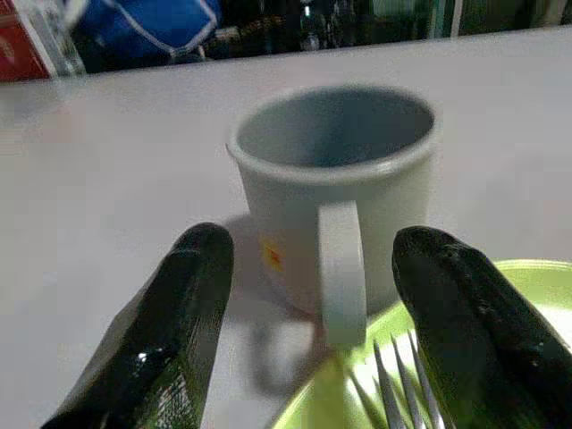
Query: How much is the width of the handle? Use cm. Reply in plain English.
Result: The physical width of the handle comes out to 1.2 cm.
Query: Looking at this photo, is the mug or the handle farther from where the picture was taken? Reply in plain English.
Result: Ranking the mug and the handle by depth, the farther comes out as the mug.
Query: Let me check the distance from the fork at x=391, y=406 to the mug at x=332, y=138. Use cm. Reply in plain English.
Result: The 3D distance between the fork at x=391, y=406 and the mug at x=332, y=138 comes to 12.1 cm.
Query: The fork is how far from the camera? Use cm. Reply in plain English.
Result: The estimated depth of the fork from the camera is 11.9 cm.
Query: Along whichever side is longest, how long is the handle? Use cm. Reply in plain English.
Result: Physically, the handle is about 4.7 cm in length.
